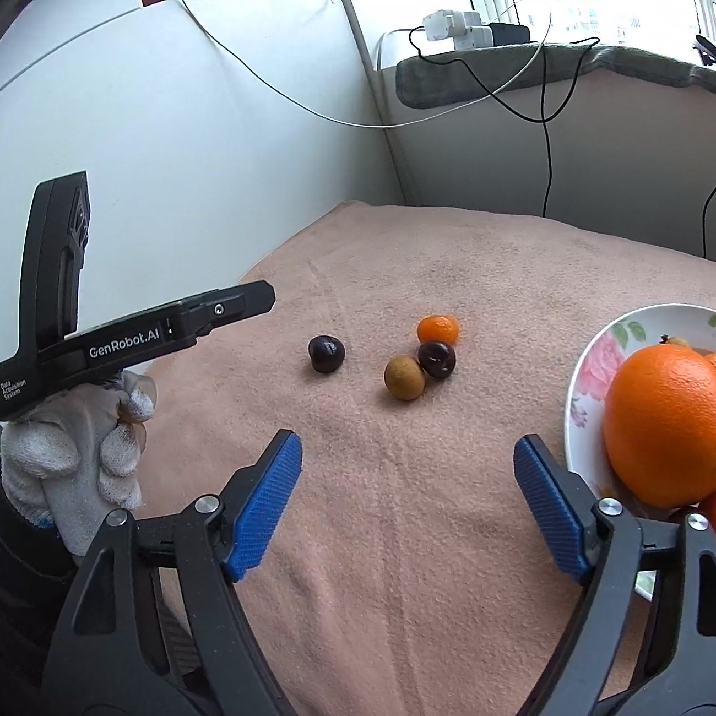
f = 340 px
Query: With the gripper opened to 0.038 m, will the brown fruit at pixel column 403, row 379 fit between the fingers? Yes or no?
Result: yes
Query: Which would the camera see as farther away: the big orange at pixel column 670, row 431 or the brown fruit at pixel column 403, row 379?
Result: the brown fruit
Query: Let's figure out how wide the dark plum at pixel column 324, row 349 is.
Result: 0.026 m
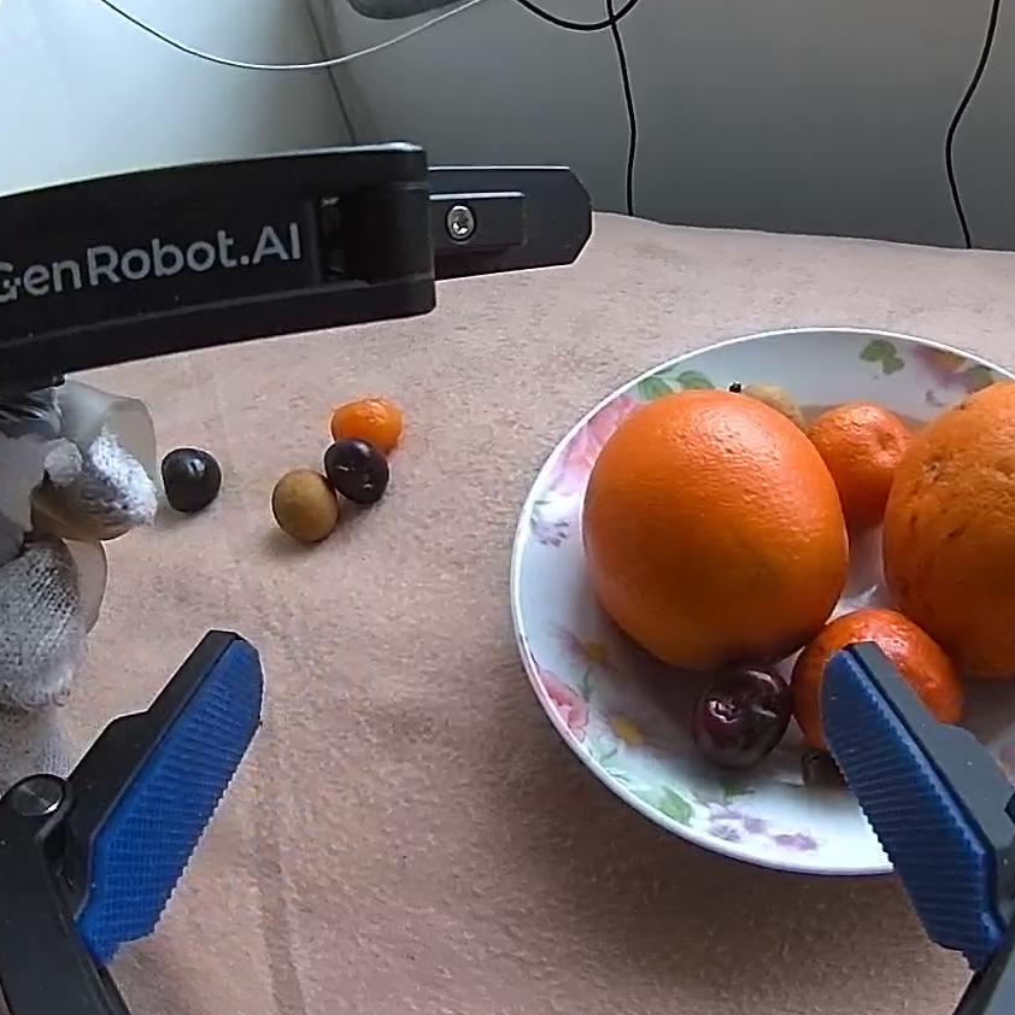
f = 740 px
Query: With the gripper opened to 0.1 m, will the big orange at pixel column 714, row 524 fit between the fingers? Yes or no?
Result: yes
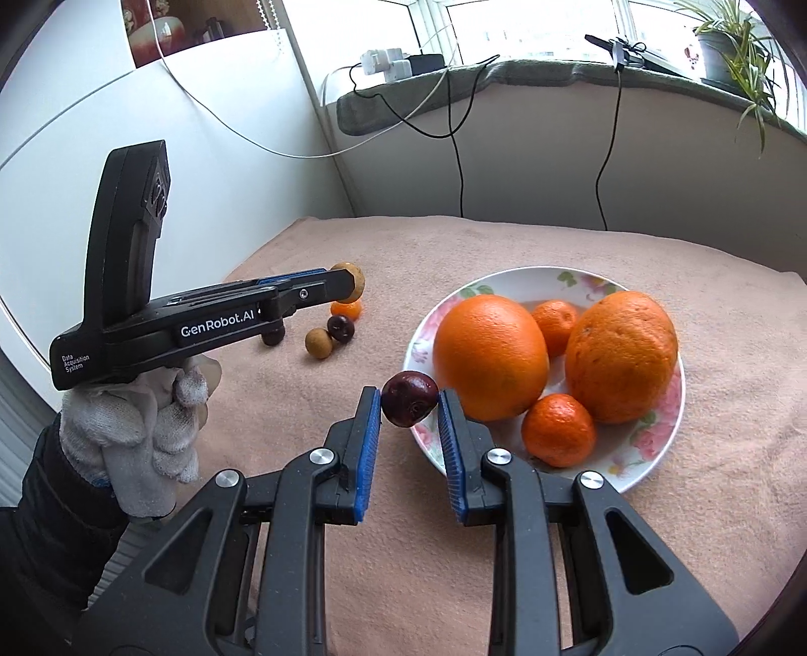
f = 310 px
Query: With the gripper opened to 0.01 m, will the round brown fruit at pixel column 410, row 392 fit between the fingers? Yes or no?
Result: no
